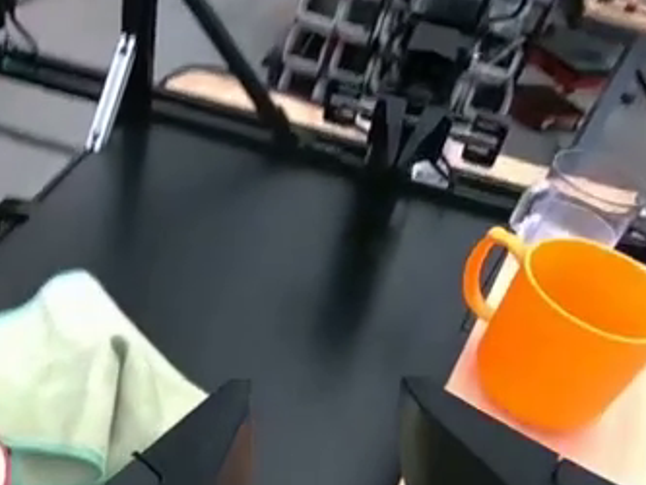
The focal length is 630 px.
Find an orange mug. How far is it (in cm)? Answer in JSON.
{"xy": [571, 355], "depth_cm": 33.1}
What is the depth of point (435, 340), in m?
0.63
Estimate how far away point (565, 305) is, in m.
0.38
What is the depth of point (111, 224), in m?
0.68
